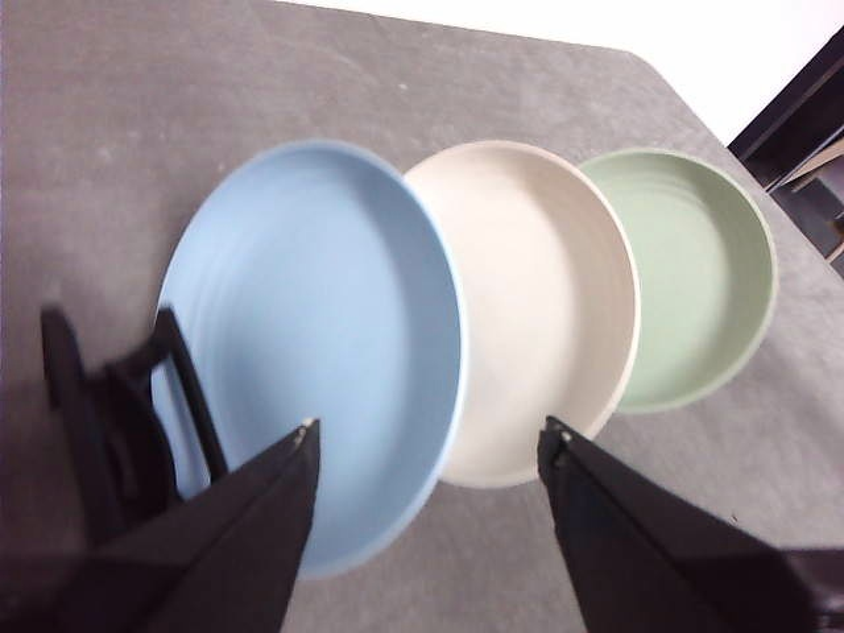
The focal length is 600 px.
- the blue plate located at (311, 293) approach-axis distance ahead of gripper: 7 in
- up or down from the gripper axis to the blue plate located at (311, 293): down
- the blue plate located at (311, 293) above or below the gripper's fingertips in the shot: above
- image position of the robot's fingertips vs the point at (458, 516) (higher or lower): higher
